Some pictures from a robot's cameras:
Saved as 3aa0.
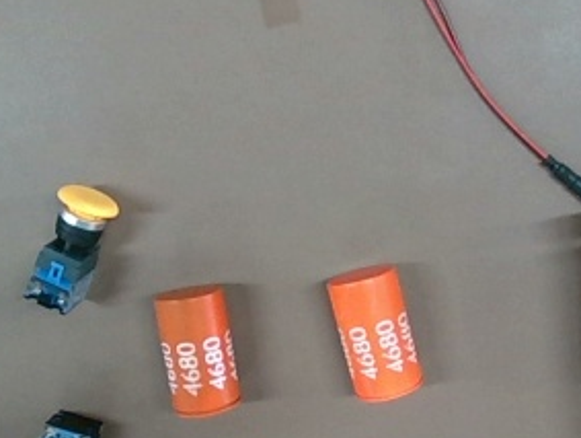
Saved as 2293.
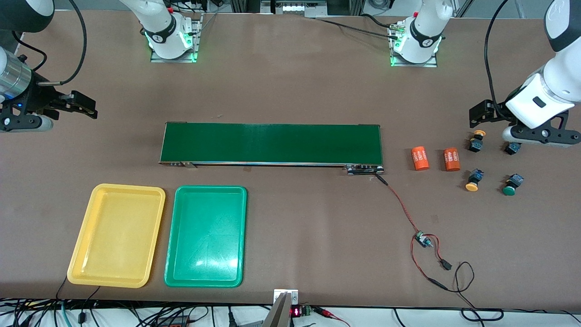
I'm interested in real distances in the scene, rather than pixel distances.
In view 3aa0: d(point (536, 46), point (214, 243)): 24.7 cm
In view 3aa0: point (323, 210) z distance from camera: 53.4 cm
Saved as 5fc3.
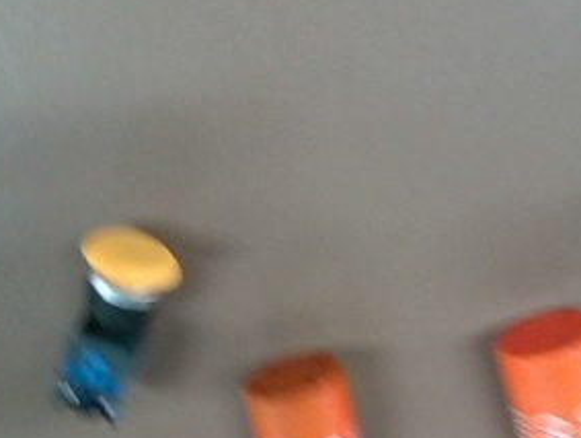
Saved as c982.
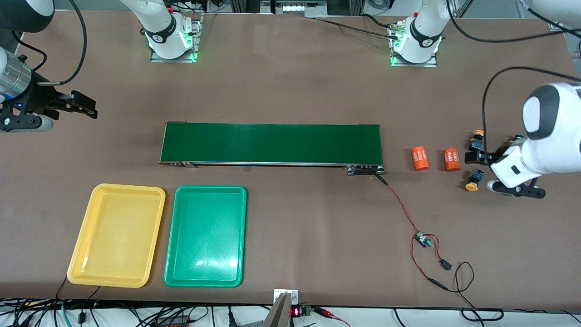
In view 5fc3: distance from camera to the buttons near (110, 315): 33.6 cm
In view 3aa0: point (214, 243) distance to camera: 54.4 cm
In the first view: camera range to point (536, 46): 50.7 cm
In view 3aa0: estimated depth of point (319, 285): 54.1 cm
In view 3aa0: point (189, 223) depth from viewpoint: 54.4 cm
